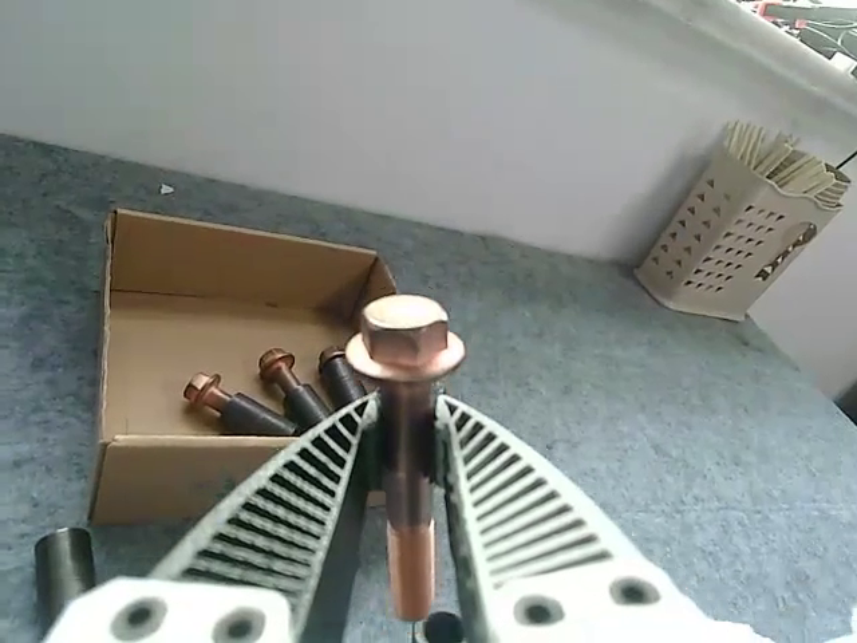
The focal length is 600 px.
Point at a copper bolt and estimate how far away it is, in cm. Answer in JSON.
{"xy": [204, 391], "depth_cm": 28.5}
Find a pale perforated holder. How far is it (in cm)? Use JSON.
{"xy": [737, 233], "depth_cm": 59.0}
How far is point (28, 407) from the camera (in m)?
0.263
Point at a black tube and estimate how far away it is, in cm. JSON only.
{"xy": [63, 552], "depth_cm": 21.0}
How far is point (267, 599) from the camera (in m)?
0.074
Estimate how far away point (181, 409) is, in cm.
29.3
